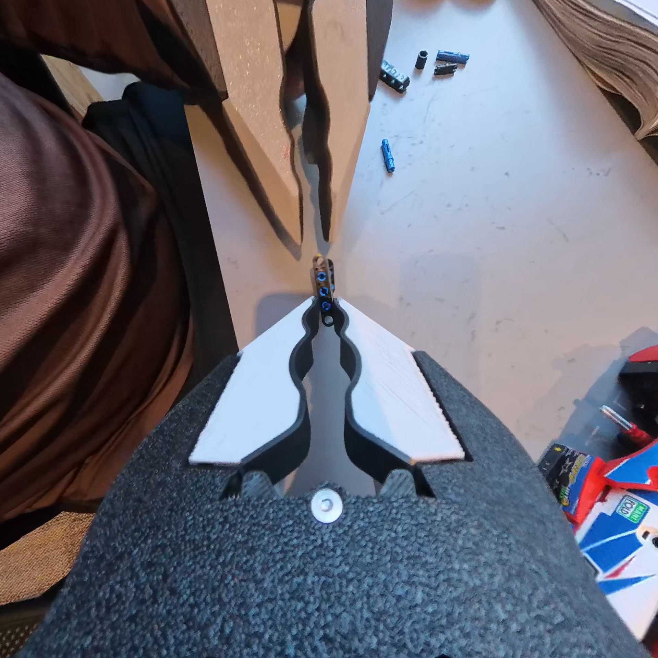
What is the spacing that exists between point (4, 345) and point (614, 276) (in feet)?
1.19

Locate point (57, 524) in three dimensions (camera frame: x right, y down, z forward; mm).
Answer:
(-751, 542, 764)

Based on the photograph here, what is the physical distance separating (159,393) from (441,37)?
381 millimetres

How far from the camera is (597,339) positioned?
176 mm

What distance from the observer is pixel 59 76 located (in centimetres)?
63.3

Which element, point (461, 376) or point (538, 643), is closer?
point (538, 643)

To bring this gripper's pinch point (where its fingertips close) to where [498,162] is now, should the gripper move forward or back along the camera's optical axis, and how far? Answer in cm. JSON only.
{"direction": "forward", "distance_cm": 4.7}

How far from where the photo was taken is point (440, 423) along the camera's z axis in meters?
0.07

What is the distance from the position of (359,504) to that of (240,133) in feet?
0.46

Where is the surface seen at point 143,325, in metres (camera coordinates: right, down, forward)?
(-0.144, -0.003, 0.215)

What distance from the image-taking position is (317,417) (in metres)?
0.17

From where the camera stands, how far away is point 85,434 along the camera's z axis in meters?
0.21

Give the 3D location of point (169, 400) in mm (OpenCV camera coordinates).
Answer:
(-145, 65, 251)

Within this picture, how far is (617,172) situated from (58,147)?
0.39m

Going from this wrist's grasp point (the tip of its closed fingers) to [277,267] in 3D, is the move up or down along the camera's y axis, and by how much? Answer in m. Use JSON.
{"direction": "up", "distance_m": 0.026}

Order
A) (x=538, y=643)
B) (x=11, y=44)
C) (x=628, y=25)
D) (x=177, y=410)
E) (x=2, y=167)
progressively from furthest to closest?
(x=11, y=44), (x=628, y=25), (x=2, y=167), (x=177, y=410), (x=538, y=643)

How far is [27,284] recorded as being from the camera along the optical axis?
0.15m

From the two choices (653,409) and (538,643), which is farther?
(653,409)

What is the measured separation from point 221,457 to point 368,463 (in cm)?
3.7

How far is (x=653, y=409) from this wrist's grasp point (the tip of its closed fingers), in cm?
19.9

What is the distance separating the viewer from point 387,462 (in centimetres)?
6.7

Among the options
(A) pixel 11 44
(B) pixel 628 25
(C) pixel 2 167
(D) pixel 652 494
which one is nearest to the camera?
(D) pixel 652 494

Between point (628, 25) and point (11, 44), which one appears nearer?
point (628, 25)

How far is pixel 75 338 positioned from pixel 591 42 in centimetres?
41.7

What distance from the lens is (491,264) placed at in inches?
7.29

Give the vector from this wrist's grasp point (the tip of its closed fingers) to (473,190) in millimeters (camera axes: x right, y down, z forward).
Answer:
(102, -84, 42)

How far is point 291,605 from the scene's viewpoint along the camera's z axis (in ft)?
0.13
